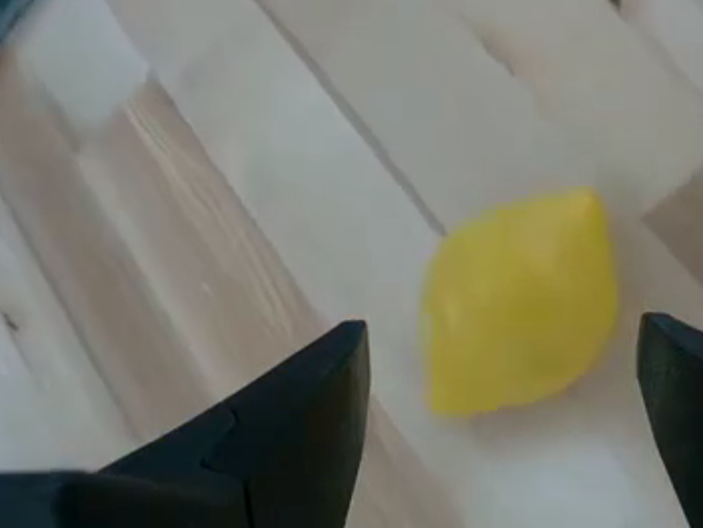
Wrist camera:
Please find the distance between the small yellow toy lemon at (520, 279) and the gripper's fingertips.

Looks like 0.03 meters.

